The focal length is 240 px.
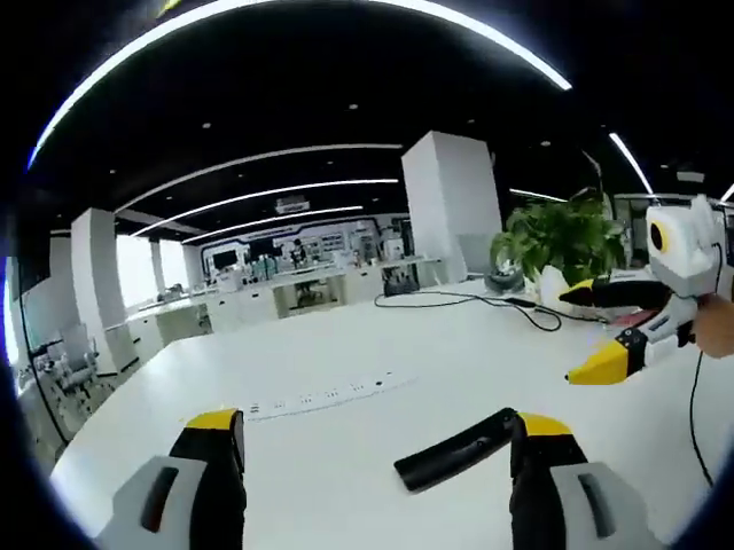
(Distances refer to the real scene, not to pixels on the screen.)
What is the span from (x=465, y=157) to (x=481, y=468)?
376.4cm

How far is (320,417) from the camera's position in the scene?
0.946 ft

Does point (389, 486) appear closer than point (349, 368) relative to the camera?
Yes

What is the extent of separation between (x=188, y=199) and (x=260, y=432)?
5.103m

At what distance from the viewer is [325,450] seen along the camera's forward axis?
22.6 centimetres

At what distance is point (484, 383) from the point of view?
314mm

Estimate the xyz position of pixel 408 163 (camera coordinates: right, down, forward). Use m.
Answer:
(0.482, -2.120, 3.604)

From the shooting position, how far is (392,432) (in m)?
0.249

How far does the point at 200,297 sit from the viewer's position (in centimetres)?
232.1

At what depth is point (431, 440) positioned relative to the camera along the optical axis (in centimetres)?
22.6

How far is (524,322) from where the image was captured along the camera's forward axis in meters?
0.500

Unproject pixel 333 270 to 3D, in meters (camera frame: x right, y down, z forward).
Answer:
(-0.561, -0.243, 2.883)

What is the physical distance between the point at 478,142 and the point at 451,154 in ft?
2.080

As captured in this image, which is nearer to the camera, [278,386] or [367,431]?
[367,431]

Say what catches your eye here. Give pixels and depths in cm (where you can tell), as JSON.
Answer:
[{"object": "white power strip", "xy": [321, 395], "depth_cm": 34.2}, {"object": "black remote control", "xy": [457, 450], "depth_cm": 19.4}, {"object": "black cable", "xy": [506, 301]}, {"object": "potted plant", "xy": [562, 241], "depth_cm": 42.6}, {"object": "white table", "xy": [344, 435], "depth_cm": 25.1}]

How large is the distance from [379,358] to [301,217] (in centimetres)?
480.3

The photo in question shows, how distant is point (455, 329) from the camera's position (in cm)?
53.9

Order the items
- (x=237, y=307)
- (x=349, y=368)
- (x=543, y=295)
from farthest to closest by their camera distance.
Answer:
(x=237, y=307) → (x=543, y=295) → (x=349, y=368)
